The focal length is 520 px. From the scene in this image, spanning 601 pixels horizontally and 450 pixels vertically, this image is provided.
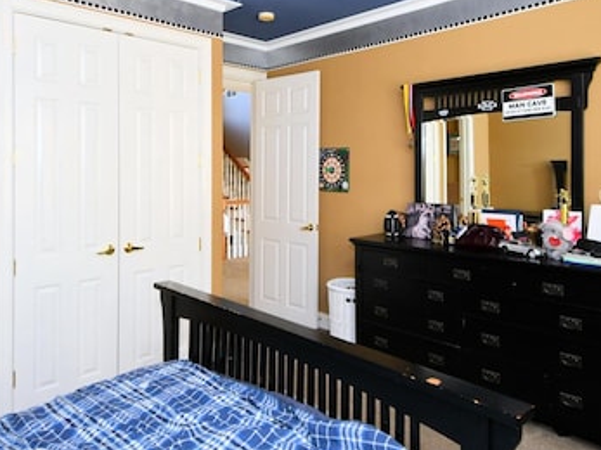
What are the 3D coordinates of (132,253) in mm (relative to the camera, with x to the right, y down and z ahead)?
(-1078, 172, 3479)

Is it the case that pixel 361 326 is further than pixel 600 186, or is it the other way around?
pixel 361 326

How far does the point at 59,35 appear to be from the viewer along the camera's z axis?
306 cm

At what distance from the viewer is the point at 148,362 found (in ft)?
11.8

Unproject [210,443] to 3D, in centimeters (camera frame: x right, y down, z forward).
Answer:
(-25, 61, 153)

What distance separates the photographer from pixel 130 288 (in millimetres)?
3487

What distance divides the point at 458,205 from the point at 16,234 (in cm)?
269

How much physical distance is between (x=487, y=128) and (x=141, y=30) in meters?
2.35

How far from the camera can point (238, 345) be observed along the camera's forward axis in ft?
6.87

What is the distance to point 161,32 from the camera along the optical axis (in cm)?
349

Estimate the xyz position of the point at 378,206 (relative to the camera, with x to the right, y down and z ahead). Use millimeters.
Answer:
(625, -152, 4081)

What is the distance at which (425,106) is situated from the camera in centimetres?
363

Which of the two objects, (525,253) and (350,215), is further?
(350,215)

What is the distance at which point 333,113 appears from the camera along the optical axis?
4.39 metres

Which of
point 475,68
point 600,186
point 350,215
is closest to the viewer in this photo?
point 600,186

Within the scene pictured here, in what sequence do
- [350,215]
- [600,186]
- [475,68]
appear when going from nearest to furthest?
1. [600,186]
2. [475,68]
3. [350,215]

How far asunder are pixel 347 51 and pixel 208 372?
3.03 m

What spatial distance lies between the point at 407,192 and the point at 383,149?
1.35ft

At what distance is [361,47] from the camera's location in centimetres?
407

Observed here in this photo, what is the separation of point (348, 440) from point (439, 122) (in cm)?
263

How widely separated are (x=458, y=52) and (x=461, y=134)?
563 millimetres

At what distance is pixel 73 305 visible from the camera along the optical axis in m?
3.25

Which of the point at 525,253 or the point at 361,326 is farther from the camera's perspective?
the point at 361,326
